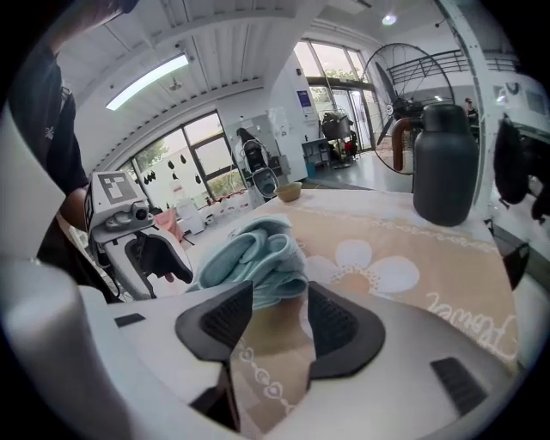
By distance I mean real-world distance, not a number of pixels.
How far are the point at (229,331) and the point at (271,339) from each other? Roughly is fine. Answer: I get 0.1 m.
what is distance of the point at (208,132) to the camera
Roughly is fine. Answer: Looks like 2.7 m.
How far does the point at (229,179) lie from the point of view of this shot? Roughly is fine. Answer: The point at (229,179) sits about 3.2 m away.
